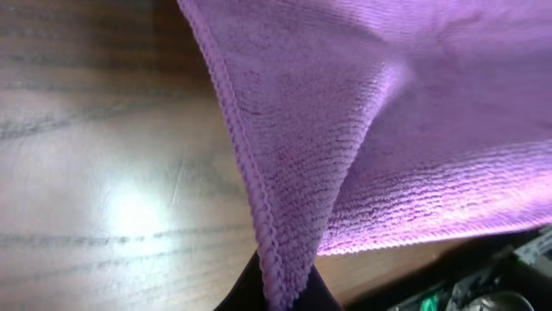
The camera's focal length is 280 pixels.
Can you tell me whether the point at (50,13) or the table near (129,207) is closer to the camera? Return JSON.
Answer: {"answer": "point at (50,13)"}
